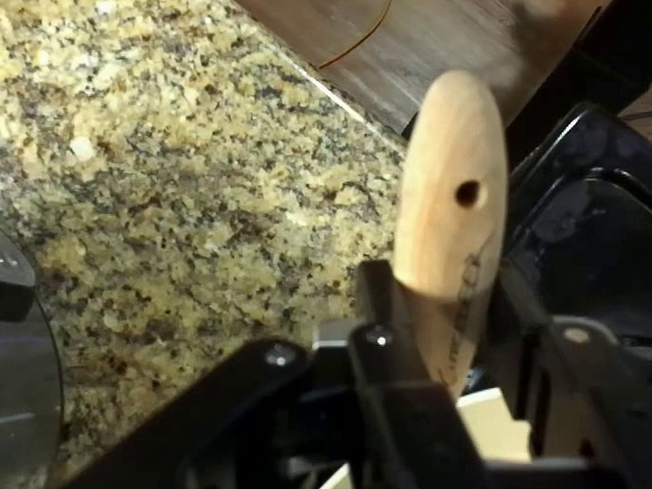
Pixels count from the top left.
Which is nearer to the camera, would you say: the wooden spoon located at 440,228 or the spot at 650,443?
The spot at 650,443 is nearer the lens.
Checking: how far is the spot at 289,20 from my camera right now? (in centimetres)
134.0 cm or so.
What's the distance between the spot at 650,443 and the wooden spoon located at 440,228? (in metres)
Best guess: 0.065 m.
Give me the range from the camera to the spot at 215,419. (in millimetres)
It's about 102 mm away.
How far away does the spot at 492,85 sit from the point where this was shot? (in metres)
Roughly 1.319 m.
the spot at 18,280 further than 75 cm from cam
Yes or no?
no
